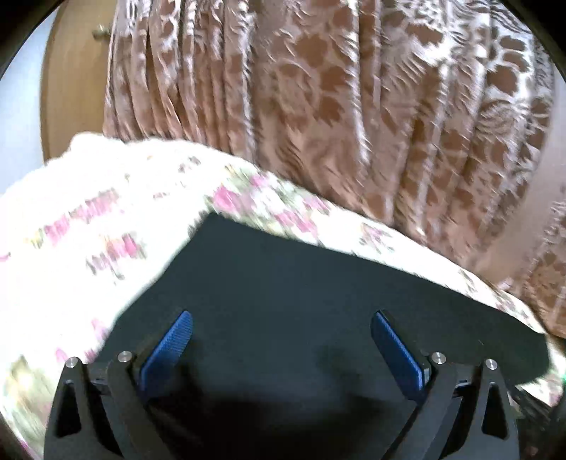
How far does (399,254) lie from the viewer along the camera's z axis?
0.311 m

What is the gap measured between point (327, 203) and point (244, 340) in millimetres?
299

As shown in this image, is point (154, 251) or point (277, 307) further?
point (154, 251)

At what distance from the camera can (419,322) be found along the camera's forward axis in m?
0.174

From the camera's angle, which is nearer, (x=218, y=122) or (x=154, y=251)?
(x=154, y=251)

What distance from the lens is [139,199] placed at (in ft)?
0.858

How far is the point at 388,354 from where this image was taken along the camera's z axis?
0.290 feet

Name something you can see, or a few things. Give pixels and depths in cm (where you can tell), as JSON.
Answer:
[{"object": "floral bedsheet", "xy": [88, 219]}, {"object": "wooden door", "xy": [70, 88]}, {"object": "black pants", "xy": [301, 301], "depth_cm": 17.8}]

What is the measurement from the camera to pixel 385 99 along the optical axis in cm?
26.0

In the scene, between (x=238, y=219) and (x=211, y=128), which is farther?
(x=211, y=128)

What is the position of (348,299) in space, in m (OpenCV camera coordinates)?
(0.060, 0.048, 0.186)

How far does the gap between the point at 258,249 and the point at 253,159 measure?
0.926ft

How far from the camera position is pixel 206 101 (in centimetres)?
33.9

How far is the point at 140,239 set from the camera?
0.215 m

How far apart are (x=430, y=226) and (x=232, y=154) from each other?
0.444m

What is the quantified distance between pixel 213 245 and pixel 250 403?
150 millimetres

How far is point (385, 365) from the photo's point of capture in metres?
0.146

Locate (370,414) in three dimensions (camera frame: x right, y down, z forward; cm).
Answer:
(6.5, 12.3, 11.4)
